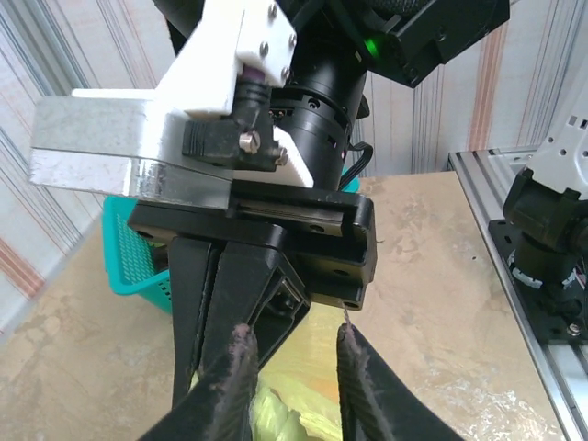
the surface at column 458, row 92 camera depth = 24.9 inches
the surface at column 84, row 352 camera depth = 19.2 inches
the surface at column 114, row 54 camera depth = 26.0 inches
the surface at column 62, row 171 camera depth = 3.3 inches
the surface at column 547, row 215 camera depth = 14.1 inches
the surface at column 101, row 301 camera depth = 21.9 inches
